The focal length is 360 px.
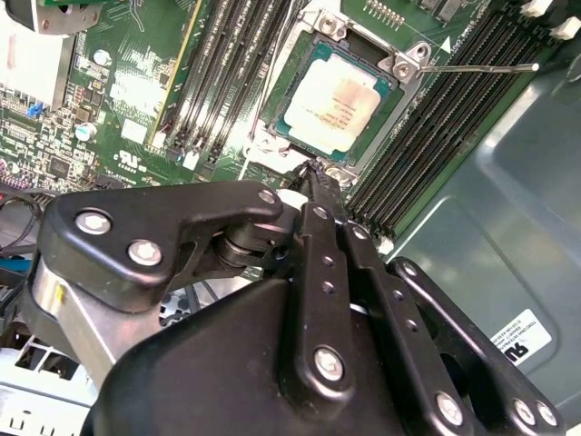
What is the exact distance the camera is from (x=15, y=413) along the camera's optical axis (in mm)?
228

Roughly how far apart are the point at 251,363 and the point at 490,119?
20.6 cm

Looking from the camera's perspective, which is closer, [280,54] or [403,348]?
[403,348]

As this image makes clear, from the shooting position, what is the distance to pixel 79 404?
224mm

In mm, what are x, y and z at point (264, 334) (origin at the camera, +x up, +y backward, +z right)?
(-25, -74, -5)

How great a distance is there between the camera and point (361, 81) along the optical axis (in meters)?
0.191

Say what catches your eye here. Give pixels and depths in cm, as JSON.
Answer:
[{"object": "cpu", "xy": [338, 103], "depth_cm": 19.6}]

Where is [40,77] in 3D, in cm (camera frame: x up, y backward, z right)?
(7.3, -18.9, -13.2)

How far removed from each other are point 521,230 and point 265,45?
15.6 cm

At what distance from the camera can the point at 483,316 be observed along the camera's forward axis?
168mm

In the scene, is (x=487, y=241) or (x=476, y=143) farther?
(x=476, y=143)

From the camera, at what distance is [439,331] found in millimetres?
109

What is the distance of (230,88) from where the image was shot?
198 millimetres

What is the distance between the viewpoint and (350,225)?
136 mm

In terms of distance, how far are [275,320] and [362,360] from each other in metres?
0.021

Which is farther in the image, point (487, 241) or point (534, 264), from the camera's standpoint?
point (487, 241)

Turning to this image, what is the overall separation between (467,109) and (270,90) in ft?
0.370

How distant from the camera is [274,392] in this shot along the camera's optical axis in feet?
0.205
